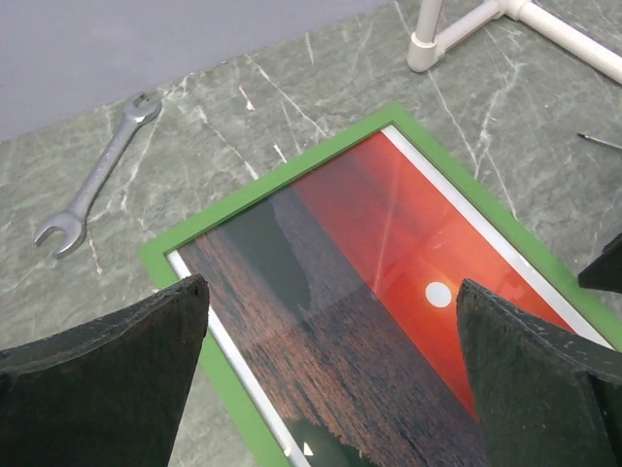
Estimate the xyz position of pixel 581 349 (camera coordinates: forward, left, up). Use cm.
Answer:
(8.0, -5.5, -2.4)

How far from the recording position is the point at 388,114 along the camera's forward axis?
1.636 feet

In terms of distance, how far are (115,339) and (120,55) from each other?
1.670 feet

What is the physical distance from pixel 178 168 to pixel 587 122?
507mm

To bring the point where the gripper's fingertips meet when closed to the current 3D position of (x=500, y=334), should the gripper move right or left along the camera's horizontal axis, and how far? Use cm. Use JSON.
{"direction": "right", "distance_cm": 4.0}

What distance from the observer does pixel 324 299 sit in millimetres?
407

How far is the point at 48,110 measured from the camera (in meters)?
0.524

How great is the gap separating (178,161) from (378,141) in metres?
0.234

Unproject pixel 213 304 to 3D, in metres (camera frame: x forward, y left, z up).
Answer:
(0.416, 0.093, -0.068)

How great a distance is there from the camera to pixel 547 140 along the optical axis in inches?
19.31

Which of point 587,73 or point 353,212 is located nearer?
point 353,212

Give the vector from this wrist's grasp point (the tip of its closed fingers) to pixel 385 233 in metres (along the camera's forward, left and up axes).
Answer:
(0.286, -0.071, 0.019)

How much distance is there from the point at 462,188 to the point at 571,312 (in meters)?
0.167

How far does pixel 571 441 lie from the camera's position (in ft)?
0.221

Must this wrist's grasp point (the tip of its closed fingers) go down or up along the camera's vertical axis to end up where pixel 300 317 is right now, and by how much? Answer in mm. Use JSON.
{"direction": "down", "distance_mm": 61}

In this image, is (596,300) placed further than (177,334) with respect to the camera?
Yes

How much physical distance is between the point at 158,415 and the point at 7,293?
0.415 meters

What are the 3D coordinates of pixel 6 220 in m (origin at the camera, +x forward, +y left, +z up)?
(0.478, 0.325, 0.014)

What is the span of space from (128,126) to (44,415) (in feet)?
1.670

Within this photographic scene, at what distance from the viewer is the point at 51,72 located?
492 mm

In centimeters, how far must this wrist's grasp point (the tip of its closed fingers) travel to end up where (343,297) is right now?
26.3

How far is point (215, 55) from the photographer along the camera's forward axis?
0.564 metres

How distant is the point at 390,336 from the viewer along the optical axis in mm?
387

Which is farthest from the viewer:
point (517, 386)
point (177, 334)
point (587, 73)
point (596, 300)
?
point (587, 73)

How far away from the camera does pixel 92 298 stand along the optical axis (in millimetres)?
431

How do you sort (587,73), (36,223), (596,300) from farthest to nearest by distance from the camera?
(587,73) > (36,223) > (596,300)
